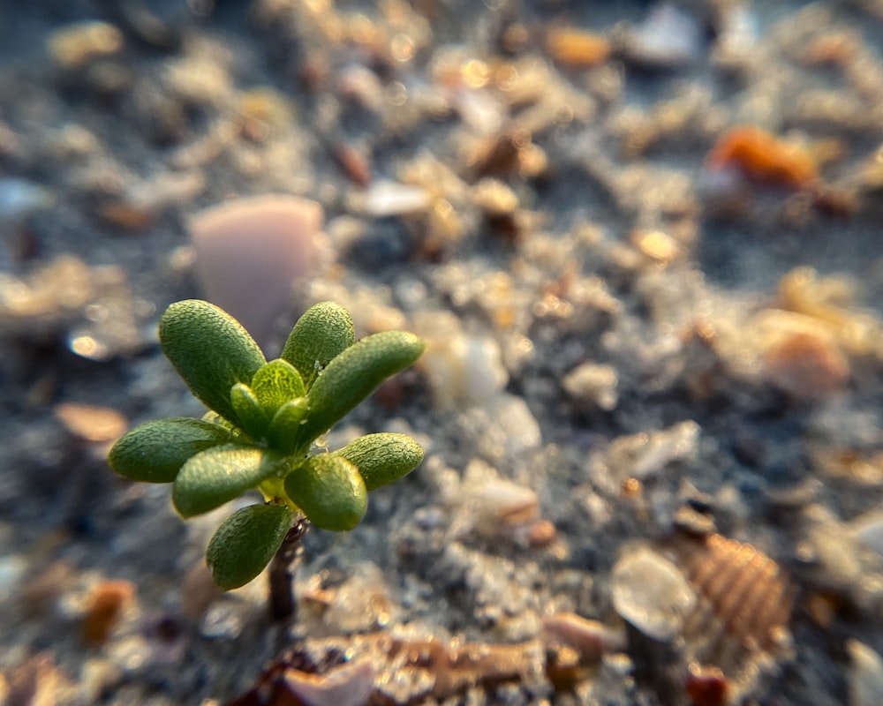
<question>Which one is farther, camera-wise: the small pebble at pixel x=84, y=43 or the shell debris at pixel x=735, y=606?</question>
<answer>The small pebble</answer>
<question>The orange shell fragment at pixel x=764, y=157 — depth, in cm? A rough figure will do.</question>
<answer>Approximately 7 centimeters</answer>
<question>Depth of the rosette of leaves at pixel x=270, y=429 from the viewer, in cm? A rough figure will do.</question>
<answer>Approximately 4 centimeters</answer>
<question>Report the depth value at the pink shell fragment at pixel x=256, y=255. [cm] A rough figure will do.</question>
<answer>Approximately 5 centimeters</answer>
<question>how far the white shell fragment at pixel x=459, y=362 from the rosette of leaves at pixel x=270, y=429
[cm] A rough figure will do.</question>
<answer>Approximately 2 centimeters</answer>
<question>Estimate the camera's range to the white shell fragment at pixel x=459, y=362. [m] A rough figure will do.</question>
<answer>Approximately 0.05 meters</answer>
